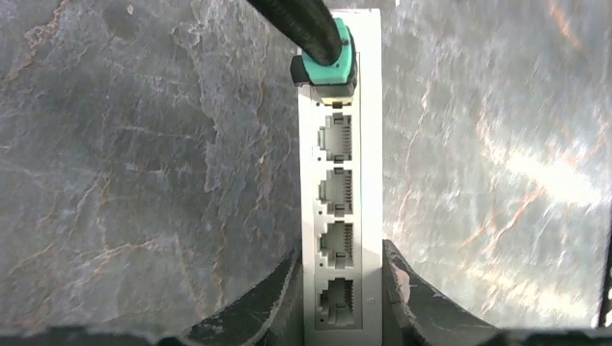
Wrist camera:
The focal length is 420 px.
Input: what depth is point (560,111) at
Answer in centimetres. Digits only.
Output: 25.5
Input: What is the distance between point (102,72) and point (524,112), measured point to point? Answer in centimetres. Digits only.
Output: 22.3
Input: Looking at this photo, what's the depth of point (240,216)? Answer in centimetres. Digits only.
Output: 17.6
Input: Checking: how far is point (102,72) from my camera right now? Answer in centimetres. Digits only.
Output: 16.8
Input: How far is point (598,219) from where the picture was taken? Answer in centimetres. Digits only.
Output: 25.3
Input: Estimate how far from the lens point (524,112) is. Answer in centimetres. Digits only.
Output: 24.4
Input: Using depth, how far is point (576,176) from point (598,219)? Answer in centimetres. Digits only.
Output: 3.3
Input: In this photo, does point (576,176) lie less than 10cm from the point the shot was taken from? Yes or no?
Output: No
